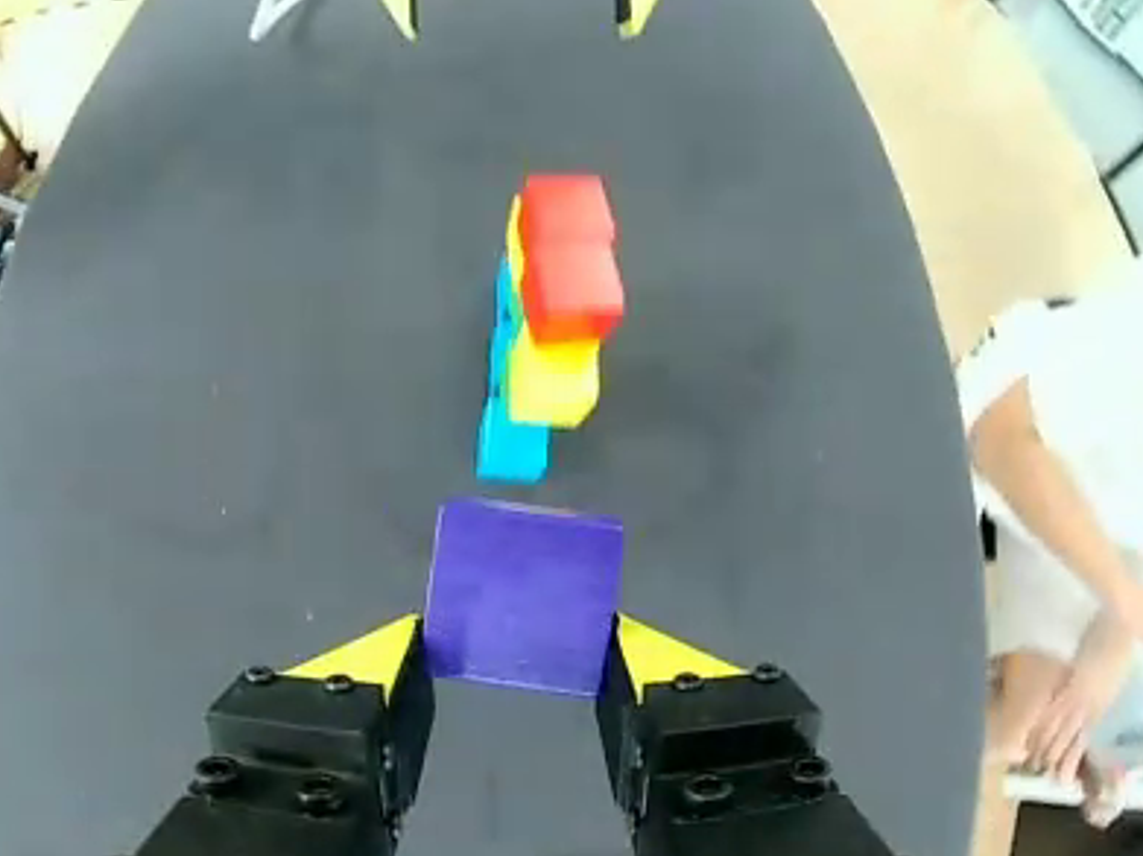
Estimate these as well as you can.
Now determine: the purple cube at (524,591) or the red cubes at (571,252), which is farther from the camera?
Looks like the red cubes.
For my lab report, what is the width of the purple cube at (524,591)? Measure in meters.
I'd put it at 0.028 m.
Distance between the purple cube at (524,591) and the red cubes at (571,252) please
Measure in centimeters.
About 15.8 cm.
